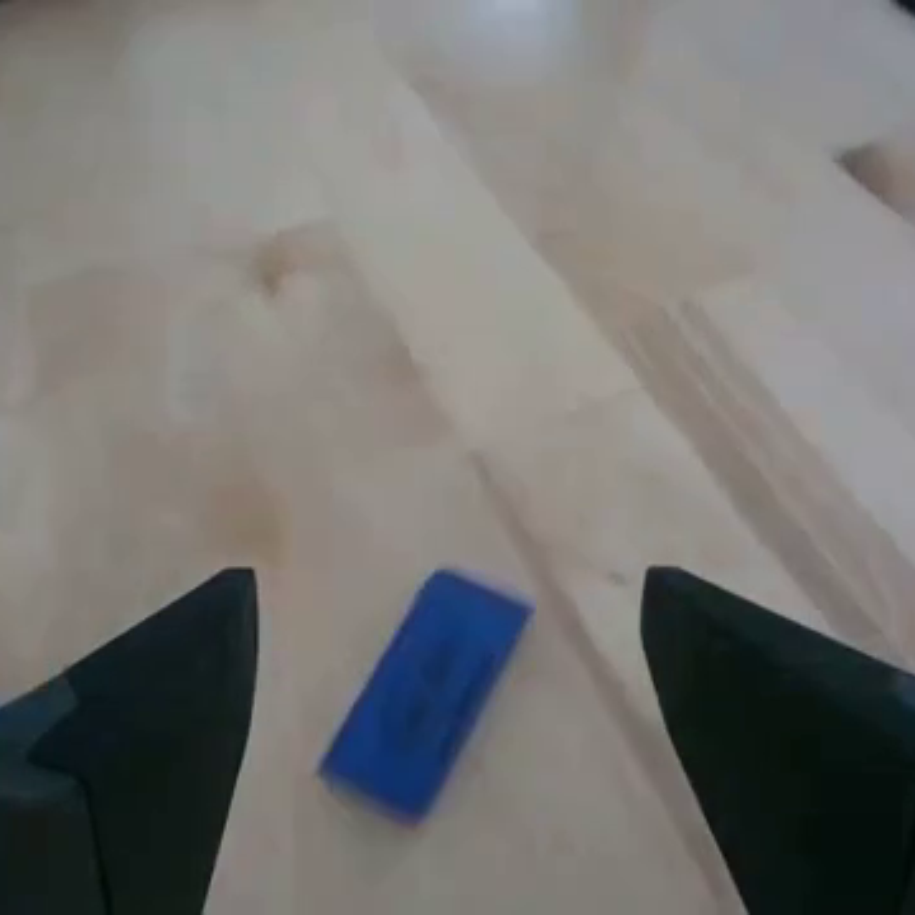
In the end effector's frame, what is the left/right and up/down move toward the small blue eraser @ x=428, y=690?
Move the gripper 0.1 centimeters left and 3.9 centimeters down.
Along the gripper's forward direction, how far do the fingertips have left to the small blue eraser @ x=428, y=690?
Around 3.7 centimeters forward.
